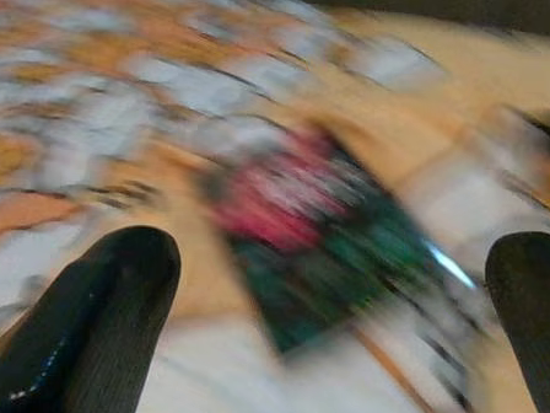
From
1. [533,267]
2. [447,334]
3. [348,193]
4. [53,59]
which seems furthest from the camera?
[53,59]

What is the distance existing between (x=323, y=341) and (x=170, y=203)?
6.86 inches

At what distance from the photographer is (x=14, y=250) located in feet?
1.37

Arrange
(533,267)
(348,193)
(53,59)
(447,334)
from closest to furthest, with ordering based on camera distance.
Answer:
(533,267)
(447,334)
(348,193)
(53,59)

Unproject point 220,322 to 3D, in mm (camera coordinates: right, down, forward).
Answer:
(-38, 82, 351)

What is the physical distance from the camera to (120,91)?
0.66 metres

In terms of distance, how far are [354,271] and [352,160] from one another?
0.11 metres

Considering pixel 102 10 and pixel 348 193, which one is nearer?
pixel 348 193

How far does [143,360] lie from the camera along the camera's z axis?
87 mm

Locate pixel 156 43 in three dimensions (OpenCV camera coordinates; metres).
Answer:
(-0.188, -0.259, 0.798)

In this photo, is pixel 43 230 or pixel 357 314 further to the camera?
pixel 43 230

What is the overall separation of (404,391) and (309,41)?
568 mm

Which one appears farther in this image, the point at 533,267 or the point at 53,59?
the point at 53,59

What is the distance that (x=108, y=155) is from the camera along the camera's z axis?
20.59 inches

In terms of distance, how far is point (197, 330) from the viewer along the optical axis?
1.139 ft

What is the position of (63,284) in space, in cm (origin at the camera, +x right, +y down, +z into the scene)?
(-3.3, 1.2, 7.7)

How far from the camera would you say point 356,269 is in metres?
0.35

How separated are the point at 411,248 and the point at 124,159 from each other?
0.29 m

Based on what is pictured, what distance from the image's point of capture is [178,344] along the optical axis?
340 mm

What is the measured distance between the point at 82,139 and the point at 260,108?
0.20m

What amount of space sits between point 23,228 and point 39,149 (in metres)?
0.14

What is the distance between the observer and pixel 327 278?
0.35 m

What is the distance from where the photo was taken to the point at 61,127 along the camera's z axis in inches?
22.97
